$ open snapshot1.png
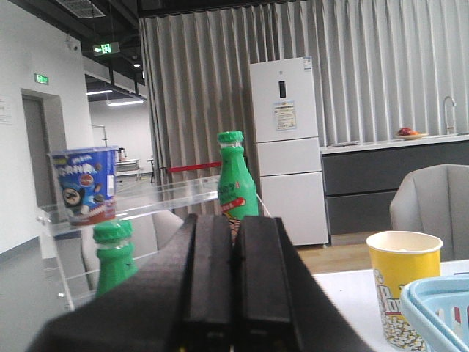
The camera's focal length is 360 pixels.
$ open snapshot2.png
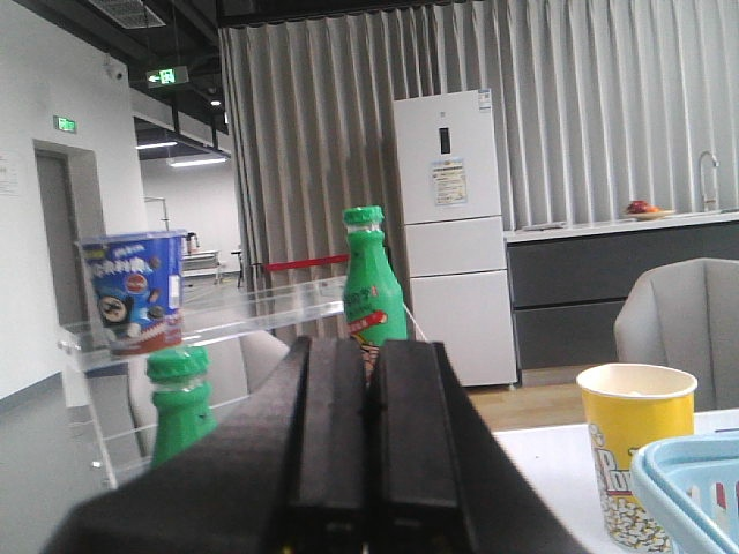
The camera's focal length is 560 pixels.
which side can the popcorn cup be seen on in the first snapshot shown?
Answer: left
